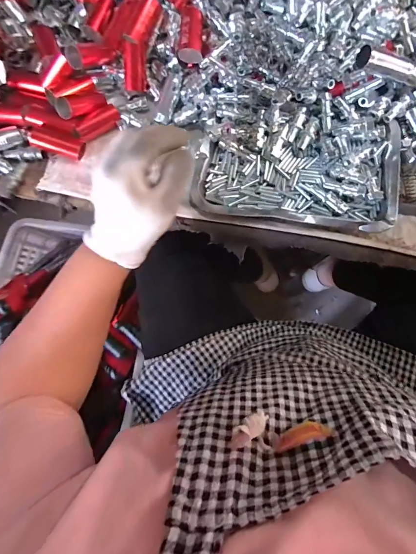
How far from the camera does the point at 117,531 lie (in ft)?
0.683

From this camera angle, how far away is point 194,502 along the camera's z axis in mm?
214

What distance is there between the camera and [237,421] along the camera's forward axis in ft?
0.900

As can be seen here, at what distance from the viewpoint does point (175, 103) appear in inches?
17.13

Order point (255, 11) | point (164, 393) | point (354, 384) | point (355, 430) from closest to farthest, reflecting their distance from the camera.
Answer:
point (355, 430)
point (354, 384)
point (255, 11)
point (164, 393)

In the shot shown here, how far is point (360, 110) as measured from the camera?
385 millimetres

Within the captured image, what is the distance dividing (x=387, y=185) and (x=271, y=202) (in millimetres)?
148

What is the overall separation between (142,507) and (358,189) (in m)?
0.360

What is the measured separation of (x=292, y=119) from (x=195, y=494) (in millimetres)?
403

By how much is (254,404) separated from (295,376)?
55 millimetres

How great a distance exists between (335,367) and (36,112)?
50.8cm

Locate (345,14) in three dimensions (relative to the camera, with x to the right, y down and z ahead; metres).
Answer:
(0.164, -0.315, 0.321)

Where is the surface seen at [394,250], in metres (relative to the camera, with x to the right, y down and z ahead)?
(0.234, -0.035, 0.382)

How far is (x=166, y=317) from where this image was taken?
55.8 cm

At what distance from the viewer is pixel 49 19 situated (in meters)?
0.479

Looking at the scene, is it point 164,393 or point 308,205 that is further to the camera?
point 164,393

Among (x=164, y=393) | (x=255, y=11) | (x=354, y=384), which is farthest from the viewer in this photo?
(x=164, y=393)

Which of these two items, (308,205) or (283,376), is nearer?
(283,376)

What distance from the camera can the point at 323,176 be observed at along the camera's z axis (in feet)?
1.316

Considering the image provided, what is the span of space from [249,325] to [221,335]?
5.2cm

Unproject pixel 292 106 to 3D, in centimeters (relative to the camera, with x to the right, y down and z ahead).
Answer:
(11.8, -23.8, 40.6)

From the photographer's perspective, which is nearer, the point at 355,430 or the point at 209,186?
the point at 355,430

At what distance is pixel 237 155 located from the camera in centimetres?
41.2
